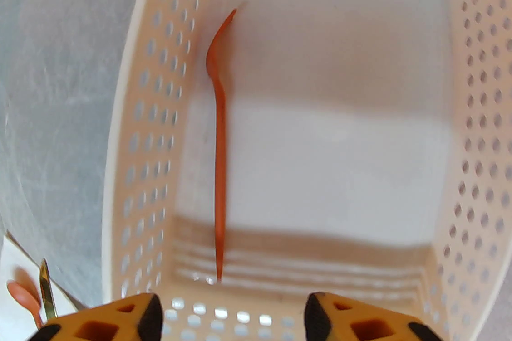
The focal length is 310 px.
In this camera frame, the fingers aim at the white basket seen at [366, 58] once they move up.
In this camera frame, the fingers aim at the orange fork seen at [211, 54] once they move up.
The white basket seen at [366, 58] lies ahead of the gripper tips, along the gripper axis, by 0.131 m.
Horizontally, the white basket seen at [366, 58] is offset from the gripper to the right.
Centering the tool tip on the orange fork seen at [211, 54] calls for a sideways translation of 0.012 m to the left.
